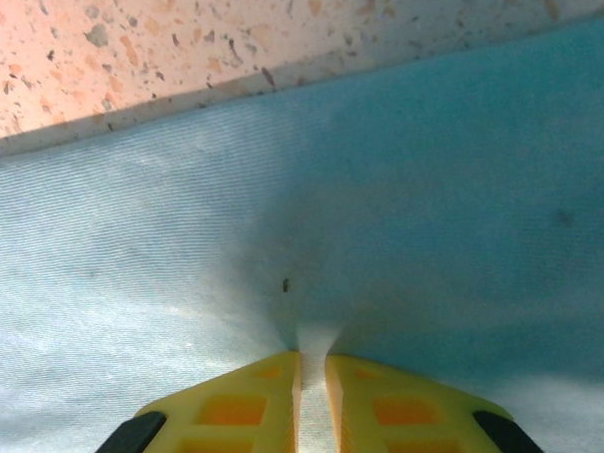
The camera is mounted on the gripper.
Seen from the camera, the surface at (484, 371) lies at a depth of 7.4 cm.
From the viewpoint of this photo, the surface at (531, 431) is 8.1 cm away.
Between the surface at (110, 329) and the surface at (274, 191), the one that comes first in depth is the surface at (274, 191).
Relative to the camera, the surface at (109, 411) sits at a depth of 11.4 cm.
The front-to-back separation from the surface at (347, 324) back to the surface at (23, 333) is 2.6 cm.
The 3D distance between the surface at (110, 329) and the surface at (23, 333) comes to 2.9 cm.
The distance separating the surface at (274, 191) and the surface at (347, 324) is roughly 3.1 cm.
